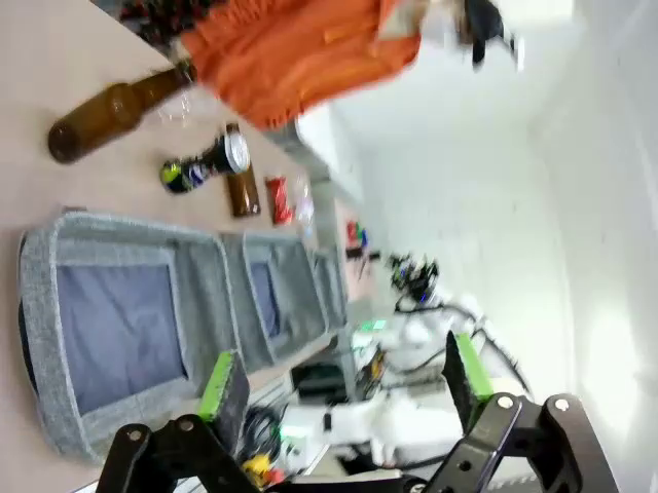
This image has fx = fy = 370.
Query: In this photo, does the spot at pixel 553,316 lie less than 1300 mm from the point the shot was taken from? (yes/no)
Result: No.
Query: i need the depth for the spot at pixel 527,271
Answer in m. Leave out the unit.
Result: 3.255
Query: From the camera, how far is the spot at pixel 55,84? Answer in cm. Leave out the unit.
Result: 31.3
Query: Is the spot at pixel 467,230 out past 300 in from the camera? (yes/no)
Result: No.
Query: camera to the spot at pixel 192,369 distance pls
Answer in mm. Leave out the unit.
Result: 489
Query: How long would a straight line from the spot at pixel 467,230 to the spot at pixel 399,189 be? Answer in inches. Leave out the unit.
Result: 31.7
